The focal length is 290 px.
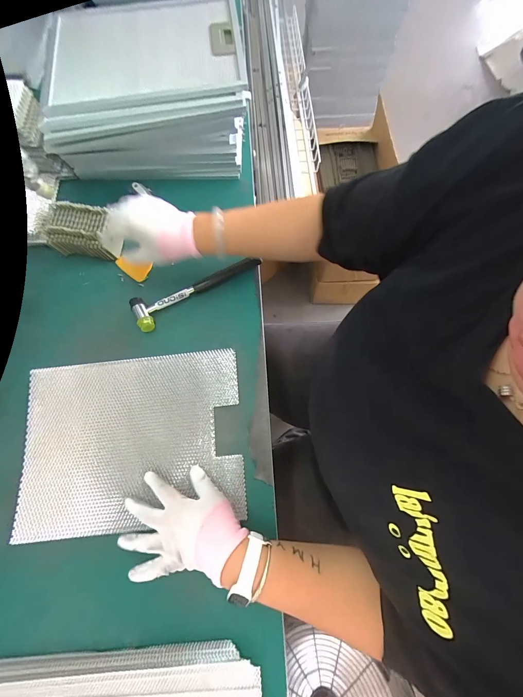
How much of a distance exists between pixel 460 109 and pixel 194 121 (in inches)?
71.04

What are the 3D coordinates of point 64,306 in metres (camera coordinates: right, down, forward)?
(-0.354, -0.075, 0.513)

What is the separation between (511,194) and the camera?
190mm

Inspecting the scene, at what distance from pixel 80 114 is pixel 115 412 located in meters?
0.488

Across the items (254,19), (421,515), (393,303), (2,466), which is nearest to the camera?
(421,515)

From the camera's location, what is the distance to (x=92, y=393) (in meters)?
0.464

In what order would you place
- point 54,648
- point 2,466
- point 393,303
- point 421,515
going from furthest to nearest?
point 2,466
point 54,648
point 393,303
point 421,515

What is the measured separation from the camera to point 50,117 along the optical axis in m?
0.467

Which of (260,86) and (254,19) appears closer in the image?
(260,86)

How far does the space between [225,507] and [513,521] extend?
0.955ft

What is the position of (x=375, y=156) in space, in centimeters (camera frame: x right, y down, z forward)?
(44.8, -75.8, 113.1)

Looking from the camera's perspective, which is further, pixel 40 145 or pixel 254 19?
pixel 254 19

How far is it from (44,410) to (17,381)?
9.0 cm

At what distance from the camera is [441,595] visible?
0.685ft

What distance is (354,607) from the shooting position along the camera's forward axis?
12.18 inches

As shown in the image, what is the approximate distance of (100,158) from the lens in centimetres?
54.8

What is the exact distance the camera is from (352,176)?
111.2cm

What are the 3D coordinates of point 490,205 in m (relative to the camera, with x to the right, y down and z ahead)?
(0.160, -0.099, 0.199)

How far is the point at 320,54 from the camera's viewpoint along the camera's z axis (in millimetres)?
1204

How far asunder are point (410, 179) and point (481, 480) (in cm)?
24.1

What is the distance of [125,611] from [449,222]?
0.599 meters

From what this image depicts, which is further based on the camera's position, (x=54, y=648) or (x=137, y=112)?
(x=137, y=112)

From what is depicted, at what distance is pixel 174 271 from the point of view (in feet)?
1.750
